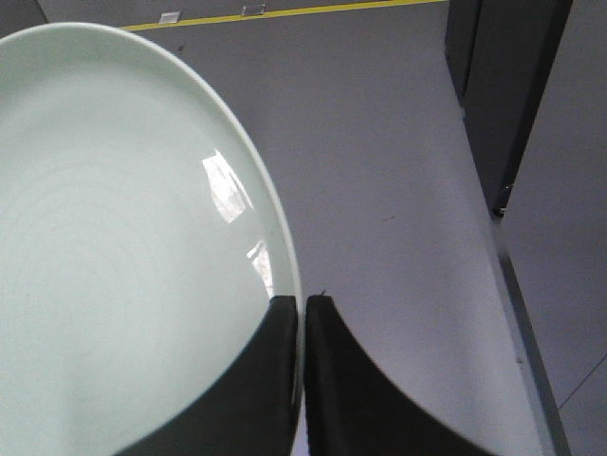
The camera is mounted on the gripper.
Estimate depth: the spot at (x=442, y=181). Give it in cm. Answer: approx. 117.1 cm
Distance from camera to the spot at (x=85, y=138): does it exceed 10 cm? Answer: yes
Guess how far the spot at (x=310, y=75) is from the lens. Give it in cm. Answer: approx. 209.1 cm
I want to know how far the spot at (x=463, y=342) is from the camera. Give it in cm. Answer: approx. 94.7 cm
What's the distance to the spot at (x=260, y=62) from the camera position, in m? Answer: approx. 2.233 m
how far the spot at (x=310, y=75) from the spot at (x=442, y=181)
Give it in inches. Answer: approx. 43.8 in
